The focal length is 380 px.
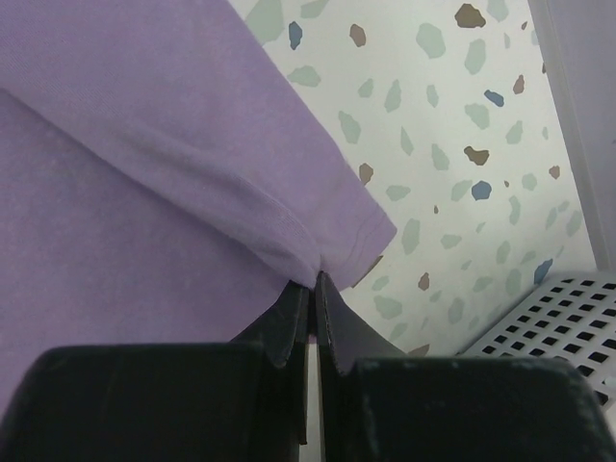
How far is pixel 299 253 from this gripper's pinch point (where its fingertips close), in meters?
0.012

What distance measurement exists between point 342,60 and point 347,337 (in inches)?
5.54

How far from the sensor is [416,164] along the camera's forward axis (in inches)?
8.15

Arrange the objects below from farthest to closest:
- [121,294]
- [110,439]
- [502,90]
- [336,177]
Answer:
[502,90], [336,177], [121,294], [110,439]

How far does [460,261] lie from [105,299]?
195 millimetres

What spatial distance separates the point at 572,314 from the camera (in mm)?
216

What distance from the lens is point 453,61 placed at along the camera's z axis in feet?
0.660

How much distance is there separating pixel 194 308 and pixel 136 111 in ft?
0.283

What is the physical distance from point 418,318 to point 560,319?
0.081 meters

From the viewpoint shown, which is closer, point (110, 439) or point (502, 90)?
point (110, 439)

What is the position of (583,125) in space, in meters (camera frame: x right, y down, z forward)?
(0.179, -0.074, 0.250)

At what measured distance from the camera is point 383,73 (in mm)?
188

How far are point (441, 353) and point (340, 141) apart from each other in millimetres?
154

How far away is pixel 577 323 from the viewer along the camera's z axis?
0.680ft

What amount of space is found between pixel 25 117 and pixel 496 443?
0.558ft

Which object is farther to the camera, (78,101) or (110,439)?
(78,101)

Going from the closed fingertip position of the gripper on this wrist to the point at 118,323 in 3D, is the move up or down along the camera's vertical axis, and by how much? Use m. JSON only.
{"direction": "down", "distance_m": 0.020}

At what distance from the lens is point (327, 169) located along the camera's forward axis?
0.587ft

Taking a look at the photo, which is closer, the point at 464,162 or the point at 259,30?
the point at 259,30

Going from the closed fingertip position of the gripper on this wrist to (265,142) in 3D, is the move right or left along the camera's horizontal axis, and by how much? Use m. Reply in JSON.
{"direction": "left", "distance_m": 0.020}

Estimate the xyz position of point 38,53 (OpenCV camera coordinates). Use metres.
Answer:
(-0.097, -0.064, 0.131)

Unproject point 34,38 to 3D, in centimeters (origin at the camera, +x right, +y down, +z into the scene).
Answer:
(-9.7, -6.9, 12.9)

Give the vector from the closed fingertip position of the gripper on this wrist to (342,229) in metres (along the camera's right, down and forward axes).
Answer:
(0.014, -0.021, 0.033)

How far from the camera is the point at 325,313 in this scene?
0.102 meters

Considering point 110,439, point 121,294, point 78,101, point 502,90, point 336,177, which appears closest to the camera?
point 110,439

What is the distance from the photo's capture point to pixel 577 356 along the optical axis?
0.188m

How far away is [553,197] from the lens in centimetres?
25.5
